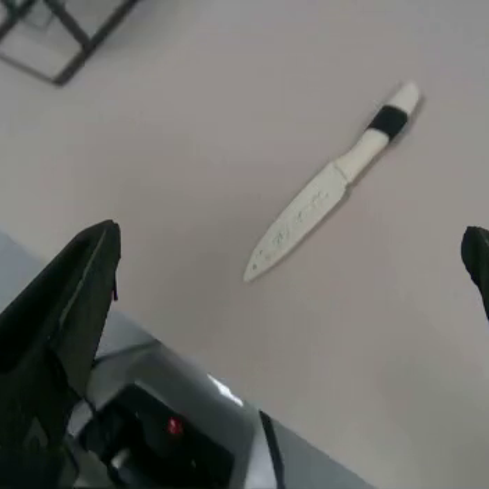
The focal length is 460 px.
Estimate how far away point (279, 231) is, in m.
0.34
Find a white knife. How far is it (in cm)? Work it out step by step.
Position in the image: (322, 193)
Edge pixels: (245, 273), (420, 93)
Size in the image = sqrt((420 - 245)^2 + (273 - 93)^2) = 251 px
Physical size ≈ 20.0 cm
Depth = focal length * physical size / size in the image = 460 * 20.0 / 251 = 36.7 cm
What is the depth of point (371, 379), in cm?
30.3
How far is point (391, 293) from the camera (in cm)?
31.9
